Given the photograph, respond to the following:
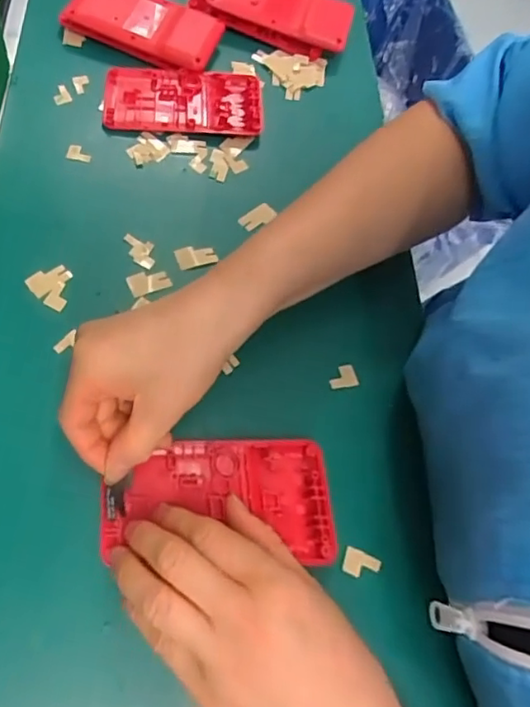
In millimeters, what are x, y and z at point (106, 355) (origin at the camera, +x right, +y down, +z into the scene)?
(-81, -1, 277)

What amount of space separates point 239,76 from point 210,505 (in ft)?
1.037

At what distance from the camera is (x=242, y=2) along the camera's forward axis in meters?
0.441

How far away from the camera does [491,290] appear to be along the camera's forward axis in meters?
0.288

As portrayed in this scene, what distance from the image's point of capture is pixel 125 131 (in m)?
0.398

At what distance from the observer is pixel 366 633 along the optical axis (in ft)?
1.172

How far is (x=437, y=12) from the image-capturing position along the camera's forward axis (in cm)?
76.3

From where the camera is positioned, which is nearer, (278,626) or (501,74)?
(278,626)

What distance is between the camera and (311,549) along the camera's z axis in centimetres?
34.2

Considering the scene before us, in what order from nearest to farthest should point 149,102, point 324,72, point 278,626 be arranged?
1. point 278,626
2. point 149,102
3. point 324,72

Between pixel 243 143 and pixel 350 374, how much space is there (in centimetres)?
18.6

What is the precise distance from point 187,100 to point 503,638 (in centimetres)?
36.8

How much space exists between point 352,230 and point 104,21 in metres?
0.273

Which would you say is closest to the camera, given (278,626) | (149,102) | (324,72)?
(278,626)

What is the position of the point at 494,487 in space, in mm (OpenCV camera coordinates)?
(86, 48, 278)

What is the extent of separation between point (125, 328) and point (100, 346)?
15 millimetres

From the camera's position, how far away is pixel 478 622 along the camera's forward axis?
0.283 meters

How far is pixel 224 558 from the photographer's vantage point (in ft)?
0.937

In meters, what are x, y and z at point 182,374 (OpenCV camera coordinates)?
(-0.045, 0.007, 0.287)

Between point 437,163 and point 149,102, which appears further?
point 149,102

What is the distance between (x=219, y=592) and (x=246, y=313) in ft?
0.409

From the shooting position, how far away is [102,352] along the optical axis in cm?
27.7

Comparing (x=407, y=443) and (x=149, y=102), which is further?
(x=149, y=102)
